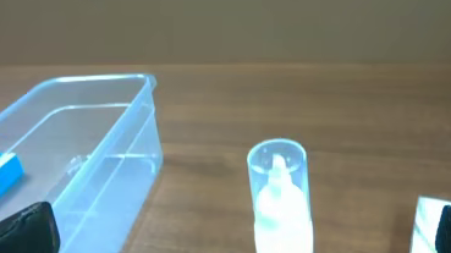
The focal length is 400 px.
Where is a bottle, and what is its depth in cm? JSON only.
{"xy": [276, 157], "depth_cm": 19.4}
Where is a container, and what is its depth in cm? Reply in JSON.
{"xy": [78, 130], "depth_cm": 42.7}
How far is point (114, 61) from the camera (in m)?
0.709
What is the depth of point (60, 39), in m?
0.712
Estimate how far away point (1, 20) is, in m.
0.720
